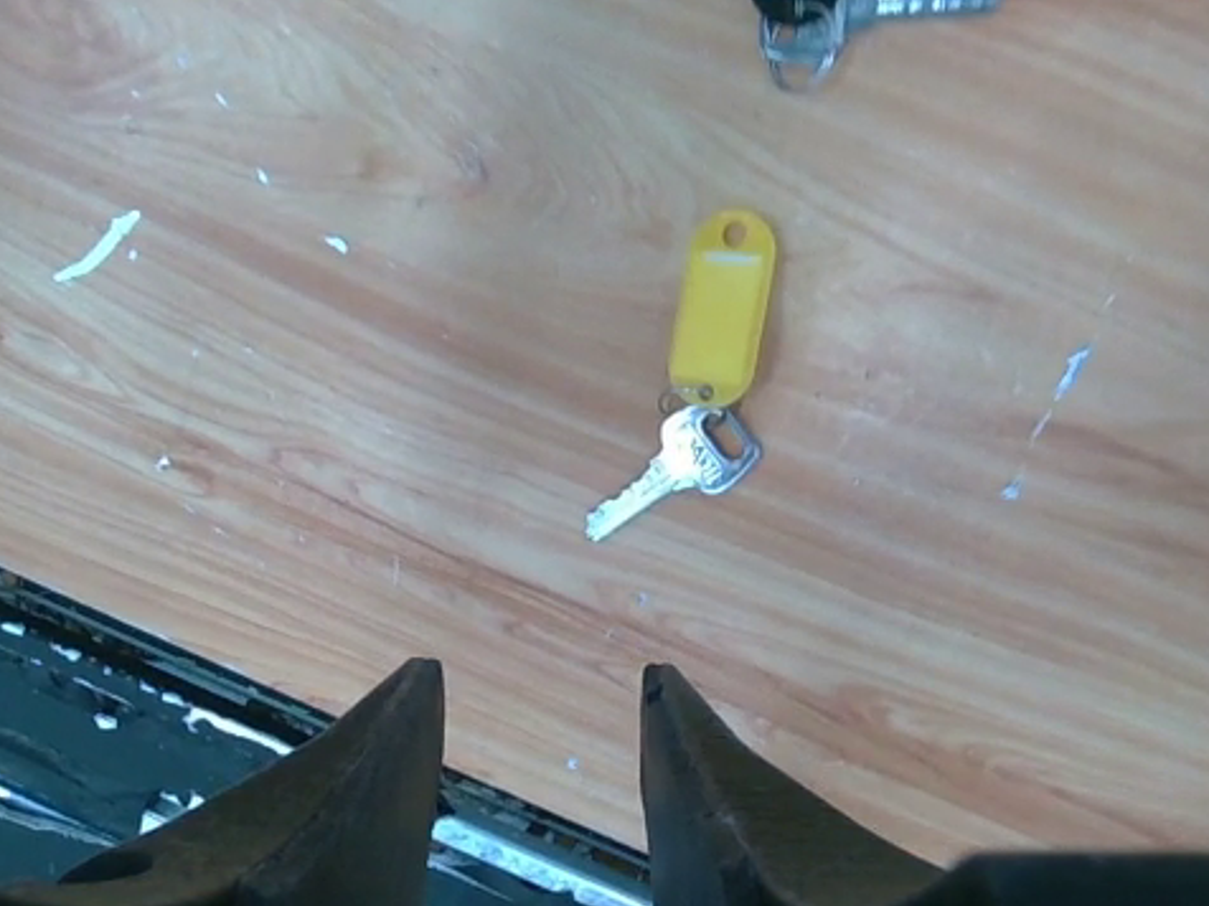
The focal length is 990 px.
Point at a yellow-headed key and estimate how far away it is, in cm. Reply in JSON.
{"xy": [709, 356], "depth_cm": 24.6}
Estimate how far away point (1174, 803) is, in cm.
27.3
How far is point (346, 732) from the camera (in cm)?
11.2
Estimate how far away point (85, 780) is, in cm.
33.9
